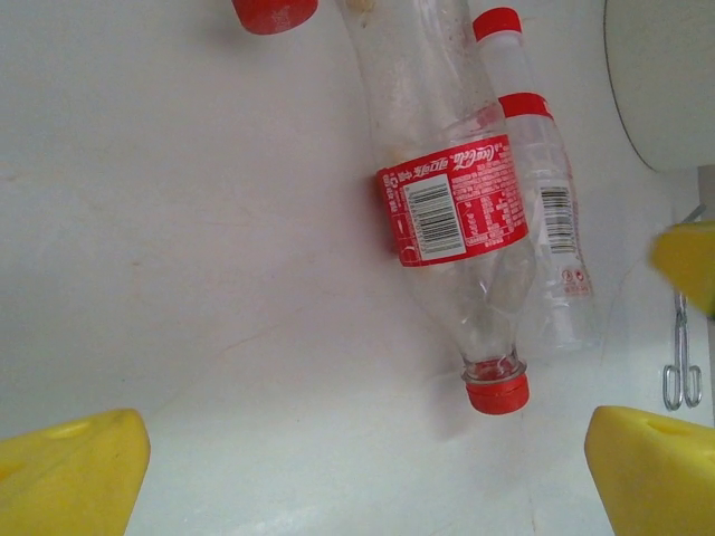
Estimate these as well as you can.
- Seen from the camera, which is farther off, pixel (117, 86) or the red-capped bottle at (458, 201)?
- the red-capped bottle at (458, 201)
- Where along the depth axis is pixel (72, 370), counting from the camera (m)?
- 0.136 meters
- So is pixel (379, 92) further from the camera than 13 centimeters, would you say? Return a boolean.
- true
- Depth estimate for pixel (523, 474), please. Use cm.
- 28.5 centimeters
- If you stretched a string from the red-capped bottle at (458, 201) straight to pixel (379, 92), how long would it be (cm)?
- 5.9 centimeters
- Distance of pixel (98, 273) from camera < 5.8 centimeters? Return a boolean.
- false
